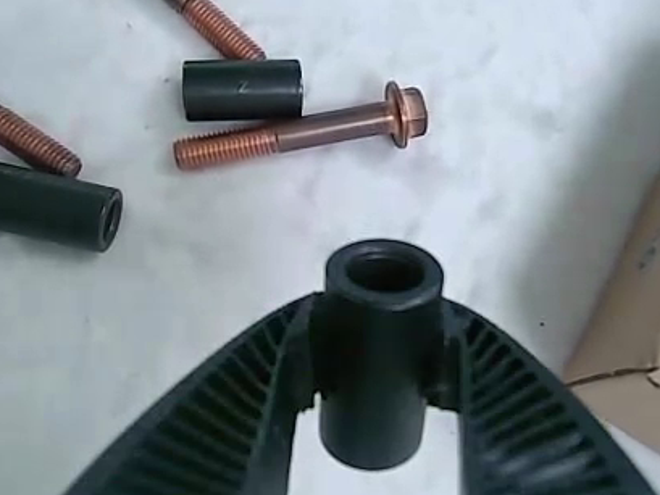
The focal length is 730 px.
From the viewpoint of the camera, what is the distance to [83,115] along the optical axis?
21.1cm

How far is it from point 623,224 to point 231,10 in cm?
13.8

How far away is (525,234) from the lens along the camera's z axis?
0.703ft

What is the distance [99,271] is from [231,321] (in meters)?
0.037

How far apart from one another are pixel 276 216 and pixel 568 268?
0.088 m

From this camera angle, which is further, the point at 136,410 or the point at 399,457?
the point at 136,410

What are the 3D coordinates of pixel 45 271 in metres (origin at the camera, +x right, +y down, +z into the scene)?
(-0.073, 0.006, 0.198)

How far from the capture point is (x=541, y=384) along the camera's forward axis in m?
0.105

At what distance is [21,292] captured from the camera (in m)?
0.196

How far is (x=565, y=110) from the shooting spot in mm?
227

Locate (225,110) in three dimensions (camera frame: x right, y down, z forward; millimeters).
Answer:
(-29, -38, 204)

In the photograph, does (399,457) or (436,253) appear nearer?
(399,457)

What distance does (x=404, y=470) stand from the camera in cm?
19.3

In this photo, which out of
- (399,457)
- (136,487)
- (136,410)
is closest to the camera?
(136,487)

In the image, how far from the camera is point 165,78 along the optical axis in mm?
217

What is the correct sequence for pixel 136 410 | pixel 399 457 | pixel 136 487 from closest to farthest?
pixel 136 487
pixel 399 457
pixel 136 410

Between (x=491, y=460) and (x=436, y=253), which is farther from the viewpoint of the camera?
(x=436, y=253)

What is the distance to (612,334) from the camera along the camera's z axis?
0.185m

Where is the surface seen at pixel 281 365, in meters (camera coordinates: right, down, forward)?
(-0.007, 0.018, 0.112)

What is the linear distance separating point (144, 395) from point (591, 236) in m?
0.135

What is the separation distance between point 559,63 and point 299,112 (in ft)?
0.295

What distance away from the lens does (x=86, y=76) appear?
8.47 inches

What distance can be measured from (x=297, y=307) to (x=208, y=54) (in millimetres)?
116
